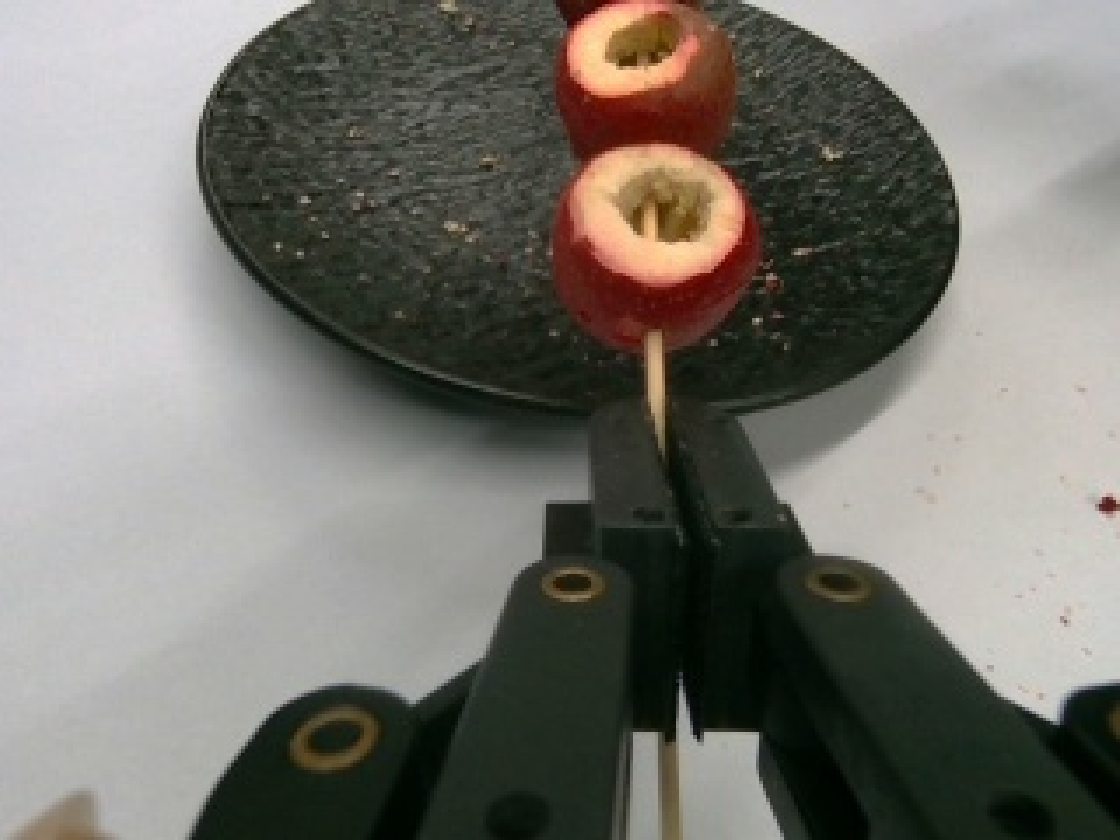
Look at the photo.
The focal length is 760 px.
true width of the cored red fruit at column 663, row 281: 2.5 cm
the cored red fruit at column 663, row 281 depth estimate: 9.0 cm
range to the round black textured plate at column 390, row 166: 21.0 cm
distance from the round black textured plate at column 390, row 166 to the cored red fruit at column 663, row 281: 14.5 cm
